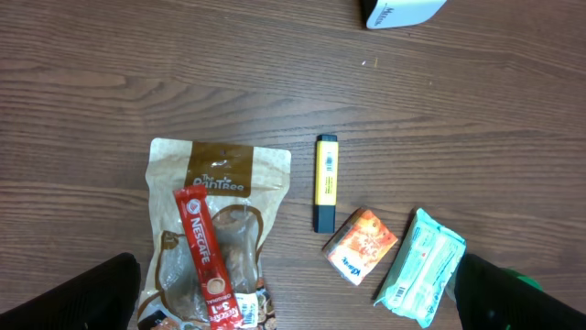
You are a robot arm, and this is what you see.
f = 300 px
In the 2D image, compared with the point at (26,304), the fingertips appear higher.
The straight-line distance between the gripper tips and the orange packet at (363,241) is 268 millimetres.
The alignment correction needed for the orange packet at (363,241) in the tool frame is 81 millimetres right and 159 millimetres down.
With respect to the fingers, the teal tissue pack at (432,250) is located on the right.
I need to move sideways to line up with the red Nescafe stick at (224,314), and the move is 71 millimetres left.
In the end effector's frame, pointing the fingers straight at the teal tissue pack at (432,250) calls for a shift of 170 millimetres right and 180 millimetres down.
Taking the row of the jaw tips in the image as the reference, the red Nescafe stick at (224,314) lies below it.
